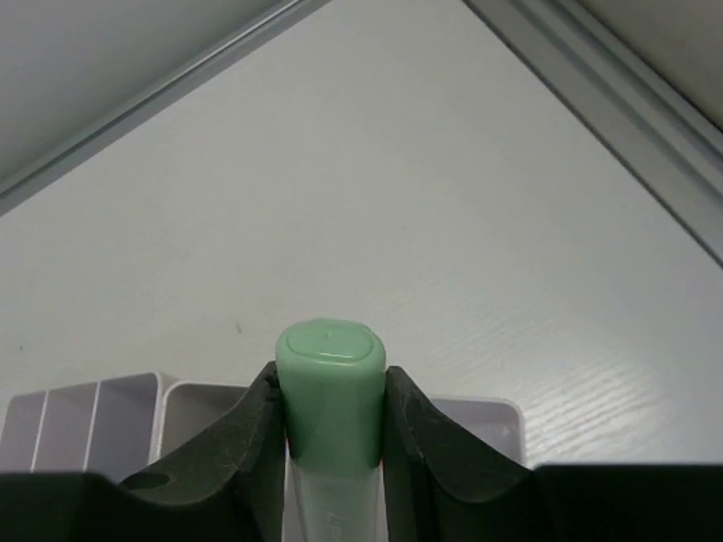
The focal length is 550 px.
Estimate how far from the lens the spot at (720, 57) is.
Answer:
Looks like 35.8 cm.
camera to the spot at (498, 138) distance pls
Answer:
The camera is 38.3 cm from the spot at (498, 138).
which one is more distant the spot at (171, 226) or the spot at (676, 305)
Answer:
Farther: the spot at (171, 226)
Of the spot at (534, 411) and the spot at (618, 4), which is a longer way from the camera?
Answer:
The spot at (618, 4) sits farther back.
